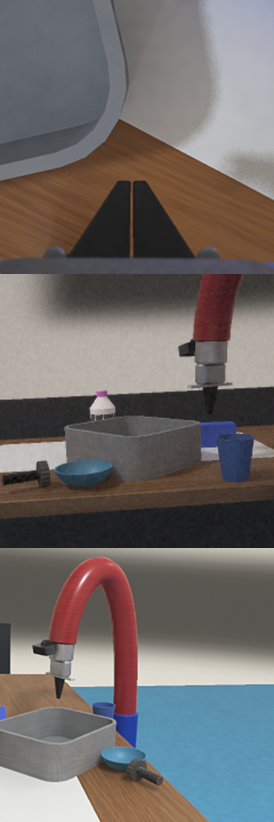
Query: Estimate how far the spot at pixel column 53, row 156 lies from the spot at pixel column 23, row 145 in the physical scene. Give it in cm. Answer in JSON.
Result: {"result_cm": 5.7}
Query: does the spot at pixel column 53, row 156 sit closer to the lens than the spot at pixel column 94, row 75 does
Answer in JSON.
Result: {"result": true}
Query: Is the spot at pixel column 201, row 12 or is the spot at pixel column 261, row 216 the farther one from the camera? Answer in JSON.
Result: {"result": "spot at pixel column 261, row 216"}
Query: Would you say the spot at pixel column 218, row 103 lies more than 41 centimetres from where the camera is? Answer in JSON.
Result: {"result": false}
